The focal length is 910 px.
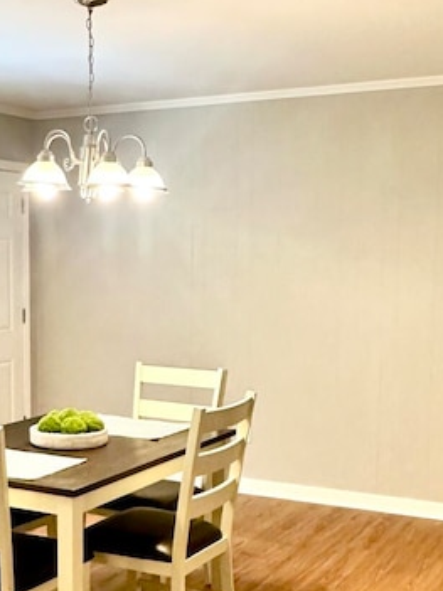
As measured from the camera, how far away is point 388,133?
5236 mm

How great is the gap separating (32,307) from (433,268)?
109 inches

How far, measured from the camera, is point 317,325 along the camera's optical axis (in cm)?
546

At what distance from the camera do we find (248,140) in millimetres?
5606

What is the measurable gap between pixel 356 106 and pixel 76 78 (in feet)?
5.20

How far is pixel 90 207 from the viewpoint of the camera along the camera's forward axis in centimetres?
613

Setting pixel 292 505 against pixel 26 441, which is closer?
pixel 26 441

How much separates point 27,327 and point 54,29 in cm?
282

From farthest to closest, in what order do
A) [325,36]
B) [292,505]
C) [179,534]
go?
1. [292,505]
2. [325,36]
3. [179,534]

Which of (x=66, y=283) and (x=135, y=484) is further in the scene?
(x=66, y=283)

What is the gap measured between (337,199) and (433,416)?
1361 mm

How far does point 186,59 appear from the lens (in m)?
4.58

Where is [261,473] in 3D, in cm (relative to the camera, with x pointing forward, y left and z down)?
(561, -25, 111)

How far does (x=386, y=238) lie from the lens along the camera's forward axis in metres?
5.26

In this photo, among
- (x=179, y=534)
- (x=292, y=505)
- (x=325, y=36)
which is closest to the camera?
(x=179, y=534)

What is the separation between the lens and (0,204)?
19.6 ft

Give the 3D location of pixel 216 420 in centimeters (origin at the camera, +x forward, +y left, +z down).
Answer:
(315, 2, 44)

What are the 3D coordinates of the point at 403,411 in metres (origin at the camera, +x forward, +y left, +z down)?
(5.23, -1.03, 0.67)

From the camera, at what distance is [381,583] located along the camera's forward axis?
4130 millimetres

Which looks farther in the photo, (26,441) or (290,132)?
(290,132)

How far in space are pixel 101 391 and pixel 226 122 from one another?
1.97 metres

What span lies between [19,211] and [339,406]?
254 cm

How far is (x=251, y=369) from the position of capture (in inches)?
222
